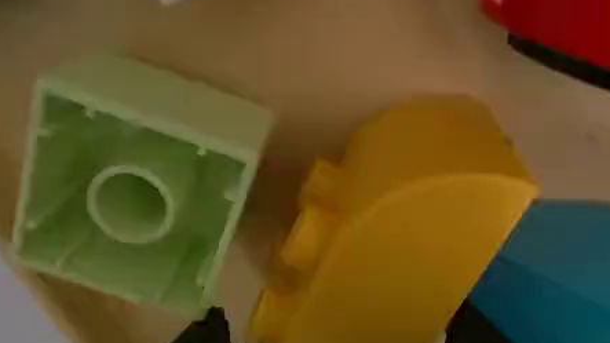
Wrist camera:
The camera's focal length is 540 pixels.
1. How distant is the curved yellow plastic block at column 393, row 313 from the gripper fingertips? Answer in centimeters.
2.2 centimeters
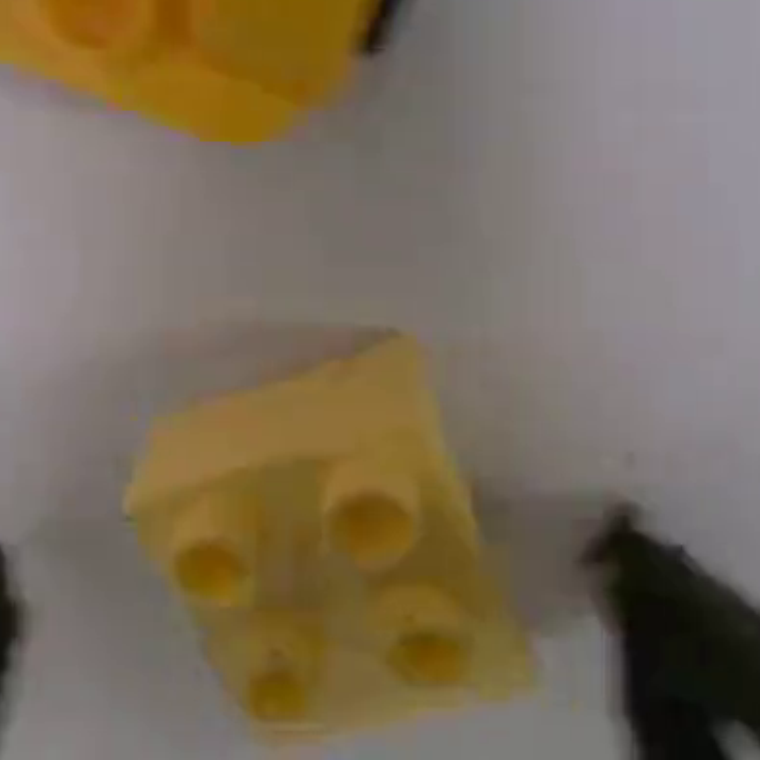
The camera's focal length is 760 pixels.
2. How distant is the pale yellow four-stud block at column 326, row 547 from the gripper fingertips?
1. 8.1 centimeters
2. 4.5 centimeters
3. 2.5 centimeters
3
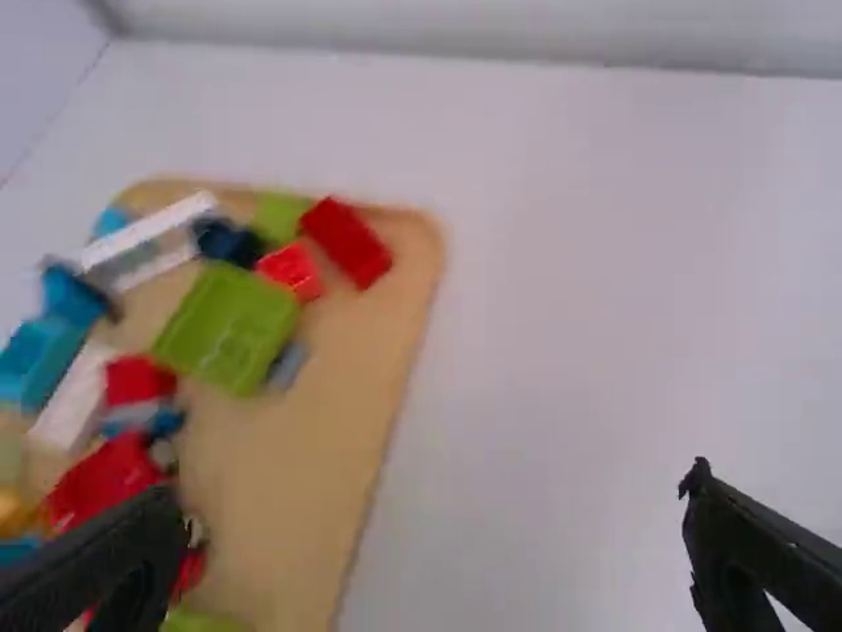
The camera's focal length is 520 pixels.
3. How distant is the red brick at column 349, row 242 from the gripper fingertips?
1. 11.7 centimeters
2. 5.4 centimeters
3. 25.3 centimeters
3
